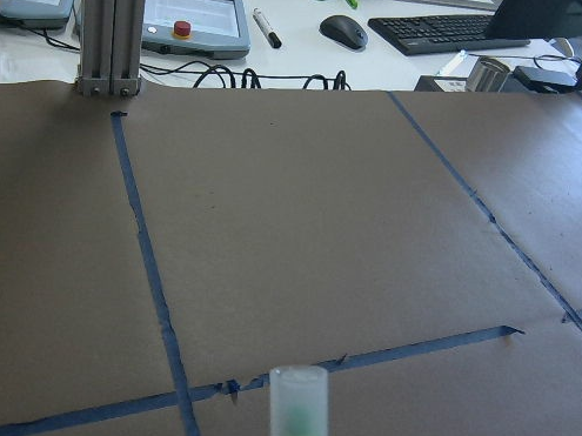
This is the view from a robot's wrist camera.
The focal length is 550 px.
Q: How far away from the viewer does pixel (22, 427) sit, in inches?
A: 13.5 inches
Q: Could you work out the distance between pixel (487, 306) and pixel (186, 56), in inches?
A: 25.5 inches
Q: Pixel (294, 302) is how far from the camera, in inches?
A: 18.9 inches
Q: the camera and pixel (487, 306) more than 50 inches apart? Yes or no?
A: no
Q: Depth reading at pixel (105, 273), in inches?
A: 17.6 inches
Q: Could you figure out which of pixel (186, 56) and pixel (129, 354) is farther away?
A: pixel (186, 56)
